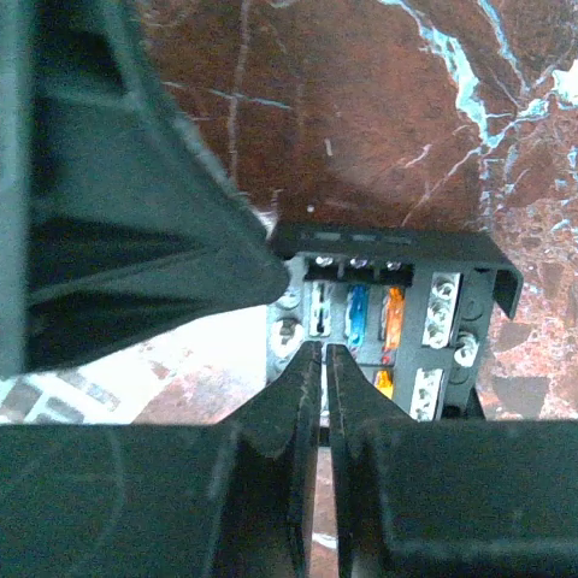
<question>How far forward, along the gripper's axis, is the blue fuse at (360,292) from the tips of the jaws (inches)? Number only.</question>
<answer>0.9</answer>
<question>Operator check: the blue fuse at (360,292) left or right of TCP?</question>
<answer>right</answer>
